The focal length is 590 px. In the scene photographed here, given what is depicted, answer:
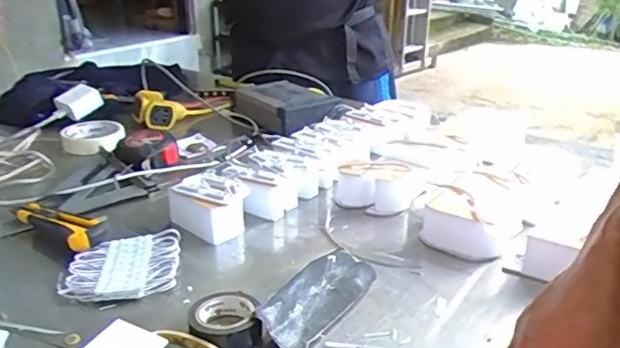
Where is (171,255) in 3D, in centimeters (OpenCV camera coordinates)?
(-13.7, 8.1, 58.9)

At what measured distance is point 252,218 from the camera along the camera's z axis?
2.251 feet

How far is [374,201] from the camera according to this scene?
0.70 metres

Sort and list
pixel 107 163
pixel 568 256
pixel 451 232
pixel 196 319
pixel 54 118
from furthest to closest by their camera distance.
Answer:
pixel 54 118, pixel 107 163, pixel 451 232, pixel 568 256, pixel 196 319

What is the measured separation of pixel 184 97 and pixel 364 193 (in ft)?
1.69

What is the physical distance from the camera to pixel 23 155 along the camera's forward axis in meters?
0.83

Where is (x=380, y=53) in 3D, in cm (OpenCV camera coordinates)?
(14.3, -24.7, 121.2)

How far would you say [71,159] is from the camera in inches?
34.02

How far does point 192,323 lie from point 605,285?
33.4cm

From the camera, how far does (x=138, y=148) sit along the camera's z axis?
2.618ft

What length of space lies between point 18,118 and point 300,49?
0.53 meters

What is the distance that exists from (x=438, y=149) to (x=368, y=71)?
1.582 feet

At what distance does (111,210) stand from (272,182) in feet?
0.64

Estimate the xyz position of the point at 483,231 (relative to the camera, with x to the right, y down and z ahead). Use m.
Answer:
(0.171, 0.057, 0.585)

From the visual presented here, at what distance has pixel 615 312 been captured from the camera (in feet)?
0.72

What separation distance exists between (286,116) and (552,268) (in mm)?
493

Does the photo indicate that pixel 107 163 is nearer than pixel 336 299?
No

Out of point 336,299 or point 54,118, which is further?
point 54,118

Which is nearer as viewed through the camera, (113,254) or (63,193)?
(113,254)

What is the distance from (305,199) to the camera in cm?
73.1

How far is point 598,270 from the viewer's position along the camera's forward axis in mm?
233

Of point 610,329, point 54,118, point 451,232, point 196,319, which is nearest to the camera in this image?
point 610,329

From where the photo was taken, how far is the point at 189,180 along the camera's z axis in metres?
0.65
